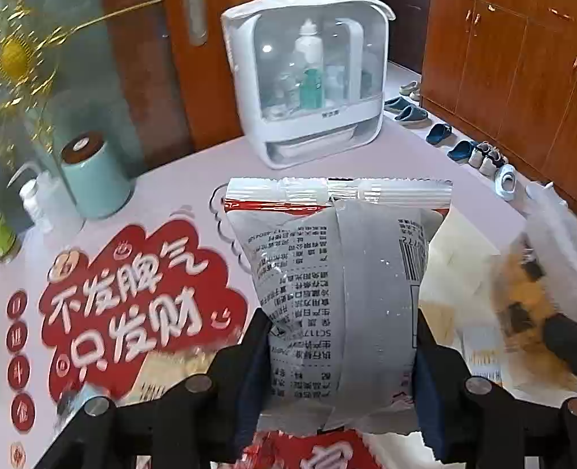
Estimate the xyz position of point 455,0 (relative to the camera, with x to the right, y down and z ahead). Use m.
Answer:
(0.927, -1.372, 1.536)

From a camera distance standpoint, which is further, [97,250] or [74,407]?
[97,250]

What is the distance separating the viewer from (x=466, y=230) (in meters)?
0.406

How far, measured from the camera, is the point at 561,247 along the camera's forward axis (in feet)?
0.381

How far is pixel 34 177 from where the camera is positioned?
58.8 cm

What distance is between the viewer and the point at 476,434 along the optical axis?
2.32 inches

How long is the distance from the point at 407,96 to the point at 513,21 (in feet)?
3.611

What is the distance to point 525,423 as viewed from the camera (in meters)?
0.058

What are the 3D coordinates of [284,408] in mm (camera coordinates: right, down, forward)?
(-2, 51, 95)

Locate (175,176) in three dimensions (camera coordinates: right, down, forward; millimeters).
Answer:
(-225, -114, 666)

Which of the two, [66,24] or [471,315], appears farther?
[66,24]

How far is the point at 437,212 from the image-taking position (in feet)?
0.427

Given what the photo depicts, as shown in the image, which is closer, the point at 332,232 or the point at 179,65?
the point at 332,232

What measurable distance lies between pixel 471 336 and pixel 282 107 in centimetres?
45.4

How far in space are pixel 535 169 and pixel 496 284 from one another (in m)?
1.952

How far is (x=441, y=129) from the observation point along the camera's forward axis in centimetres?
197.1

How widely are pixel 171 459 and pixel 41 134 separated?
71.6 centimetres

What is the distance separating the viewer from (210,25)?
0.567 meters

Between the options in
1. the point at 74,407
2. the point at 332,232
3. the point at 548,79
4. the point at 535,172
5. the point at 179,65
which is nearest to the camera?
the point at 332,232

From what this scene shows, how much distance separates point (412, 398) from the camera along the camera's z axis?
93mm

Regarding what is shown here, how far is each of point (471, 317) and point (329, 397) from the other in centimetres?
38.5

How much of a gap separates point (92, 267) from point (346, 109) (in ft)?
1.674

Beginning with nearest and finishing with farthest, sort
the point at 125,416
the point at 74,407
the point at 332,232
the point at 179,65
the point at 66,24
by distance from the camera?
the point at 125,416
the point at 332,232
the point at 74,407
the point at 66,24
the point at 179,65
